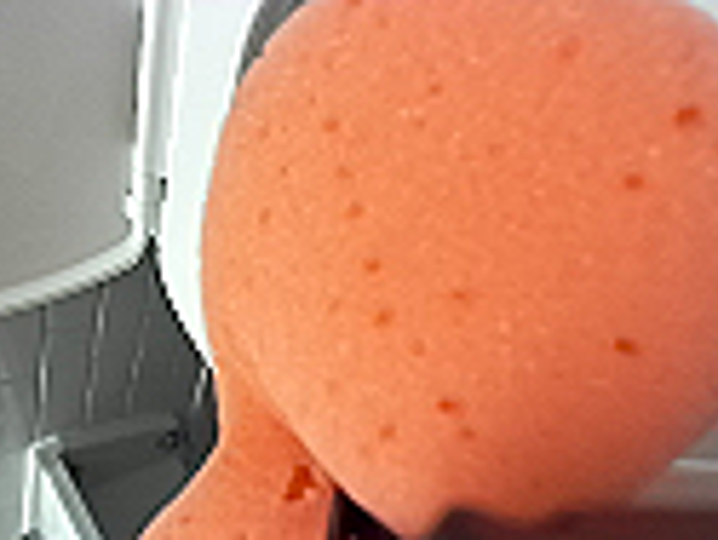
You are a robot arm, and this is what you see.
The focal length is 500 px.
Query: Point (x=123, y=485) or point (x=37, y=353), which one's closer?
Result: Looking at point (x=37, y=353) and point (x=123, y=485), the camera sits closer to point (x=37, y=353).
Query: depth of point (x=71, y=324)
Result: Along the camera's viewing axis, point (x=71, y=324) is 728mm out.
Query: Is point (x=20, y=359) further away from the camera than point (x=140, y=324)?
Result: no
Query: Measure how far point (x=71, y=324) and point (x=37, y=353) are from each other.
Result: Taking depth into account, point (x=71, y=324) and point (x=37, y=353) are 64mm apart.
